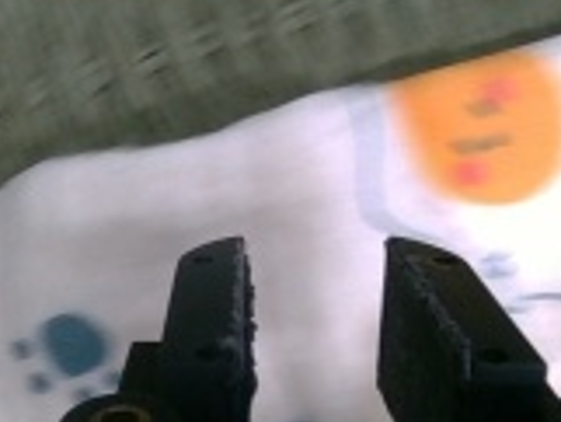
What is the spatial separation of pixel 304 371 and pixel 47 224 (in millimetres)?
46

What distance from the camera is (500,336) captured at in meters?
0.078

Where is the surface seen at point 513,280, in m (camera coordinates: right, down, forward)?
(0.043, 0.013, 0.142)

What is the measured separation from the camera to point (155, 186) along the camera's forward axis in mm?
118

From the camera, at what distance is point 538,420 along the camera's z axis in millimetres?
73

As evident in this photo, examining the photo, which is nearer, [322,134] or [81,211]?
[81,211]

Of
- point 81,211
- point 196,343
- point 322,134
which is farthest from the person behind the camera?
point 322,134

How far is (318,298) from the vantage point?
12.1 cm

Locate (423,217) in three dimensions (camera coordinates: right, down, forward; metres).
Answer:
(0.026, 0.001, 0.140)

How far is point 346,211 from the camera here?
13.4 cm

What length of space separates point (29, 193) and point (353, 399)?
6.1cm

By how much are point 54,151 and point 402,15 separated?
73mm

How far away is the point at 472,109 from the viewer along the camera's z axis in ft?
0.468

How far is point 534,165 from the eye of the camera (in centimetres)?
14.5

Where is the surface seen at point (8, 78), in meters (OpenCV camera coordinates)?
(-0.050, -0.024, 0.137)

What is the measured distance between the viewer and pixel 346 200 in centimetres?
13.6

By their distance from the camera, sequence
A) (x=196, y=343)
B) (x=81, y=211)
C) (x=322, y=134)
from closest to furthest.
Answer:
1. (x=196, y=343)
2. (x=81, y=211)
3. (x=322, y=134)

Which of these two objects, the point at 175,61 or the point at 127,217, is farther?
the point at 175,61

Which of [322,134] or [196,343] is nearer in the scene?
[196,343]

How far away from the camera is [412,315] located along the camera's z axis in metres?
0.091

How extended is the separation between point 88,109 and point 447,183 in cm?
6.7

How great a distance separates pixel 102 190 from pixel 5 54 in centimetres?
4.1

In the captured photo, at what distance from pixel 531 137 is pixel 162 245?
2.91 inches
